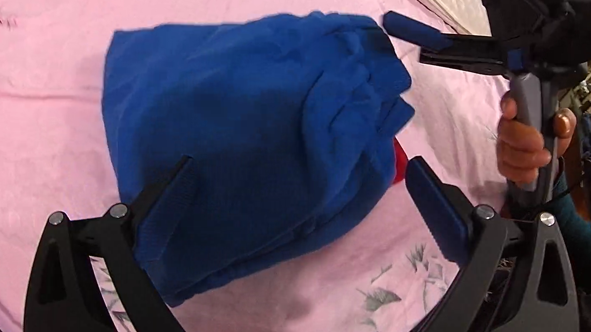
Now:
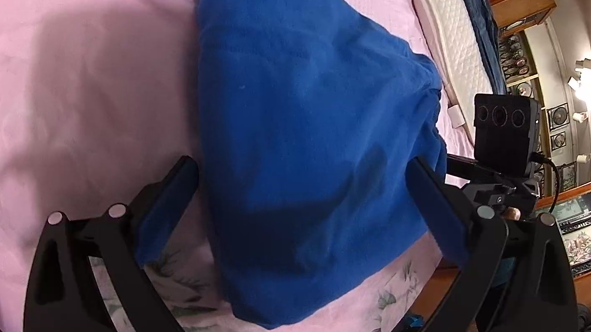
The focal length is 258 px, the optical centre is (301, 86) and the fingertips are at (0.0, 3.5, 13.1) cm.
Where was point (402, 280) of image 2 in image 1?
[410, 270]
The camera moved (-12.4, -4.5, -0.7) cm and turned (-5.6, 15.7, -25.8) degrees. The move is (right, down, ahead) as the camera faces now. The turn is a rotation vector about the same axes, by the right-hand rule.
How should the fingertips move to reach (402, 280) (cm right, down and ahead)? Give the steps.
Match in image 1: (410, 270)
Lens distortion: too large to triangulate
Depth ≈ 18.1 cm
Right of the camera ≈ 9.8 cm
Down from the camera ≈ 18.7 cm
Offset = (right, down, depth) - fingertips = (9.8, 18.7, 18.1) - (0.0, 3.5, 13.1) = (9.8, 15.2, 5.0) cm
Would closing now pinch that exact spot? no
